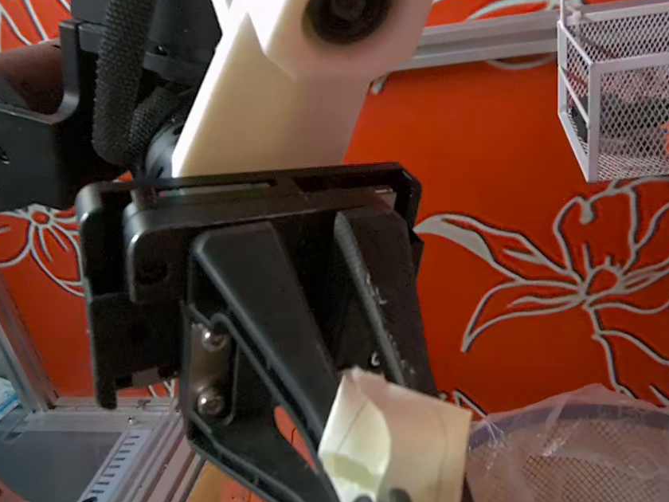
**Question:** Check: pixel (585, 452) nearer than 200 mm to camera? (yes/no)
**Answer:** No

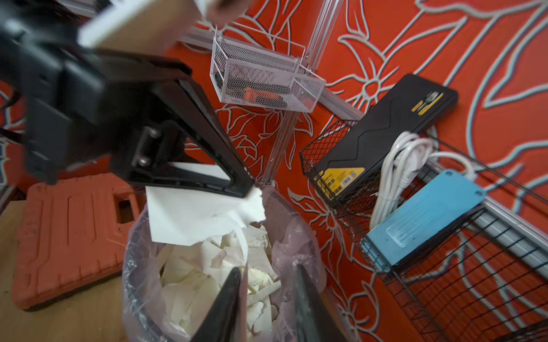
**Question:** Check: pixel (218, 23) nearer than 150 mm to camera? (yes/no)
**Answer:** Yes

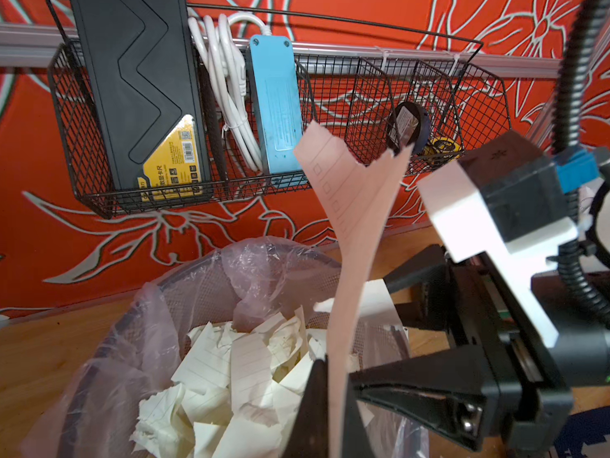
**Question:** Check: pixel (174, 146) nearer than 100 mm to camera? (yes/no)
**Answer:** No

